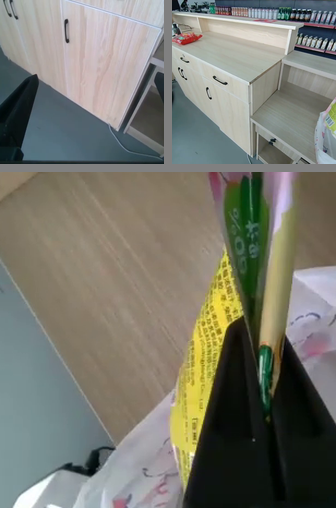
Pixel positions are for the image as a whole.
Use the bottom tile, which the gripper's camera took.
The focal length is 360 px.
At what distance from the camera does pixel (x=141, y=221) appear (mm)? ~401 millimetres
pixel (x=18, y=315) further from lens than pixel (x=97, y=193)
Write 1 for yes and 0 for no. 1
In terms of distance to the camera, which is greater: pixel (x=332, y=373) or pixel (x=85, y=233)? pixel (x=85, y=233)
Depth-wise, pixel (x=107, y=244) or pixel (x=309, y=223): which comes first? pixel (x=309, y=223)
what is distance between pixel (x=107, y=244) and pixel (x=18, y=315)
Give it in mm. ~948 millimetres
